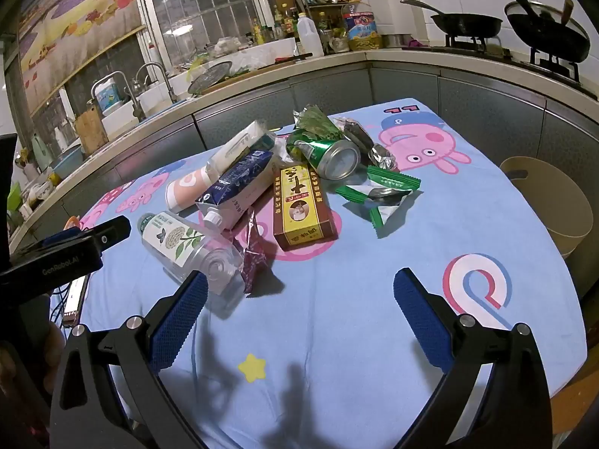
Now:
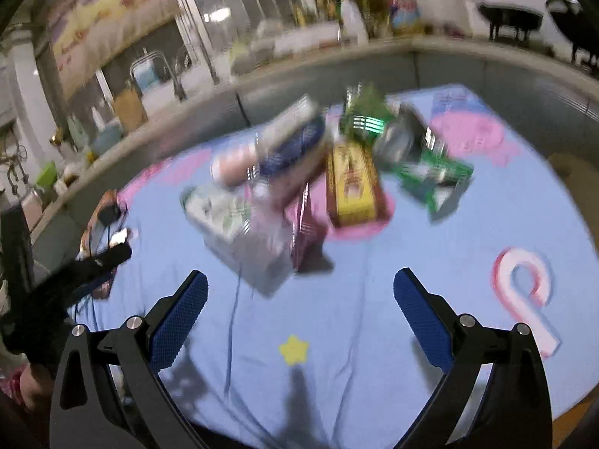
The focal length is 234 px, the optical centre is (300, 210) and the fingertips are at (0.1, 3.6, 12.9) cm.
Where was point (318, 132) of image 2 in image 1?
[267, 155]
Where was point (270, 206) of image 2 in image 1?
[220, 231]
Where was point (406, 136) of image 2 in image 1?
[352, 155]
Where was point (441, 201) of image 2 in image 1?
[386, 215]
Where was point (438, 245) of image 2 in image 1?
[386, 258]
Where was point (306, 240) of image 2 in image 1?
[255, 263]
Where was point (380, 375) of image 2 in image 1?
[338, 387]
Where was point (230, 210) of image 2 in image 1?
[182, 237]
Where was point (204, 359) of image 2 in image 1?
[172, 379]
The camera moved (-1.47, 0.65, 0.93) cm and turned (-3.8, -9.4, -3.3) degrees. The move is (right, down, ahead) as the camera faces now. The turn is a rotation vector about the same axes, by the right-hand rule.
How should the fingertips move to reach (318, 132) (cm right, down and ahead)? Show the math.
In image 1: (267, 155)
Lens distortion: too large to triangulate
Depth by eye ≈ 30.5 cm
Right of the camera ≈ 2.4 cm
Down from the camera ≈ -10.6 cm
From the fingertips = (right, down, depth) − fingertips = (2.4, -10.6, 30.5) − (0.1, 3.6, 12.9) = (2.3, -14.2, 17.6) cm
Between the fingers? no
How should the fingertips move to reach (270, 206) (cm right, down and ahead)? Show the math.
In image 1: (220, 231)
Lens distortion: small
With the camera's turn undone = (220, 231) rotated by (3.8, 9.4, 3.3) degrees = (261, 212)
Disparity in x = 261 − 270 = -9 px, too small to triangulate
Depth by eye ≈ 27.9 cm
Right of the camera = (x − centre x) × depth ÷ focal length = (270 − 300) × 27.9 ÷ 234 = -3.6 cm
Down from the camera = (y − centre y) × depth ÷ focal length = (206 − 210) × 27.9 ÷ 234 = -0.5 cm
From the fingertips = (right, down, depth) − fingertips = (-3.6, -0.5, 27.9) − (0.1, 3.6, 12.9) = (-3.7, -4.1, 15.0) cm
Between the fingers? no
